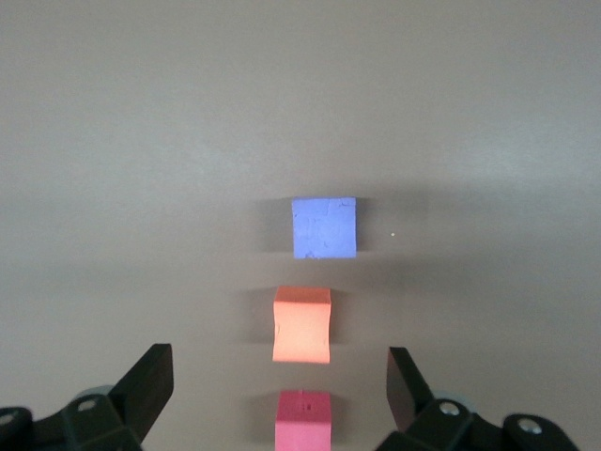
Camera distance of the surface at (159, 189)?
16.1 in
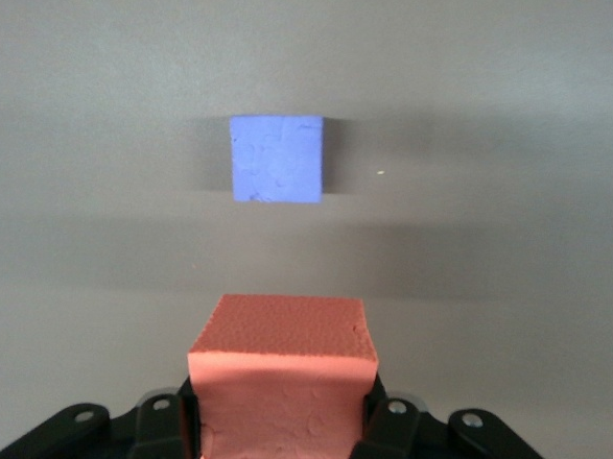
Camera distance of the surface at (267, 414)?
5.0 in
